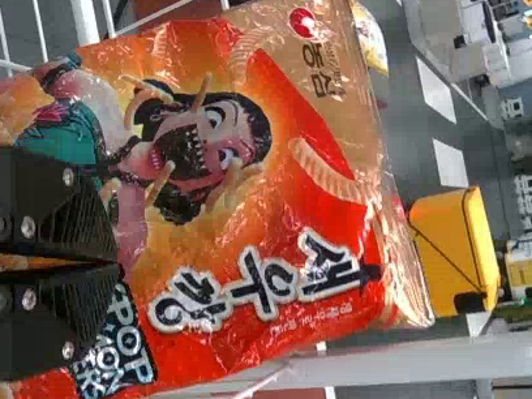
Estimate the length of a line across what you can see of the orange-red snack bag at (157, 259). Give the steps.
Actual size ≈ 14.9 cm
Edges: (93, 46), (195, 383)
Size in pixels = sqrt((195 - 93)^2 + (383 - 46)^2) = 352 px
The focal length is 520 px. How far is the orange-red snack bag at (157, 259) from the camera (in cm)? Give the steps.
Depth = focal length * actual size / size in pixels = 520 * 14.9 / 352 = 22.0 cm
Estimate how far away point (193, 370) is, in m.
0.216
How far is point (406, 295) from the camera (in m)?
0.241
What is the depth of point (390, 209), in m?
0.238
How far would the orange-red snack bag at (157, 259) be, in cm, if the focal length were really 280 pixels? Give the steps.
Depth = focal length * actual size / size in pixels = 280 * 14.9 / 352 = 11.9 cm
